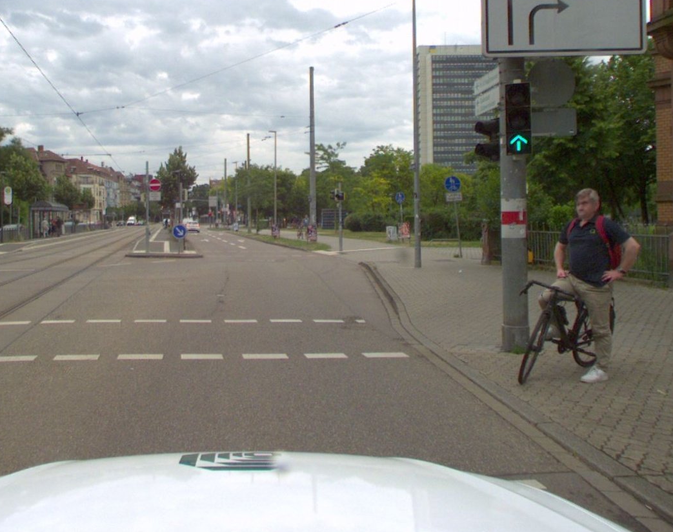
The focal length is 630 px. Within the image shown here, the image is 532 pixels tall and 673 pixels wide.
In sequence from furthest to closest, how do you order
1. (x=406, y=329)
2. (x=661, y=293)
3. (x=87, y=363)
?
(x=661, y=293) → (x=406, y=329) → (x=87, y=363)

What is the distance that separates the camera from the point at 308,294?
45.0 feet

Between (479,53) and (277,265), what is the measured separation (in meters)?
17.0

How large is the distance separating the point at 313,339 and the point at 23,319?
463 cm

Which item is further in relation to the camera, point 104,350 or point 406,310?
point 406,310

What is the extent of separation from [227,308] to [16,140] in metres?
60.2

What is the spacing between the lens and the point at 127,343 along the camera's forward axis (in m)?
7.59

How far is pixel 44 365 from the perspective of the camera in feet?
20.4

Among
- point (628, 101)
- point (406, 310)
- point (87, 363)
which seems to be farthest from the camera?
point (628, 101)

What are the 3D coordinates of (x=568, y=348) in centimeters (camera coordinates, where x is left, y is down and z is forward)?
(-221, 79, 692)

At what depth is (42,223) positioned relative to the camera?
4850 centimetres

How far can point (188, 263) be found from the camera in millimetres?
23302

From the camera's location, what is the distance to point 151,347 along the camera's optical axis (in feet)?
24.1

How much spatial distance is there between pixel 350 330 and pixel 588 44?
4.56 metres

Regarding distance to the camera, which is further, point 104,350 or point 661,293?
point 661,293

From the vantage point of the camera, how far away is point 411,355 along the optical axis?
301 inches

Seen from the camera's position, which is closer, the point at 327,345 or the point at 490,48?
the point at 490,48

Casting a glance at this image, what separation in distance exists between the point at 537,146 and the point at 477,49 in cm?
3397

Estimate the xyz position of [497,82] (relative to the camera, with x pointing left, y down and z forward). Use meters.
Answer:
(-1.89, -2.25, 8.07)

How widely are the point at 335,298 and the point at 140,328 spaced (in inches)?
209

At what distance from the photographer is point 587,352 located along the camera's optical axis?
6807mm

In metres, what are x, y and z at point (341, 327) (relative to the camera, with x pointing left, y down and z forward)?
(0.03, 0.89, 9.55)

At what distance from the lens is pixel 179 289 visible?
1398 centimetres
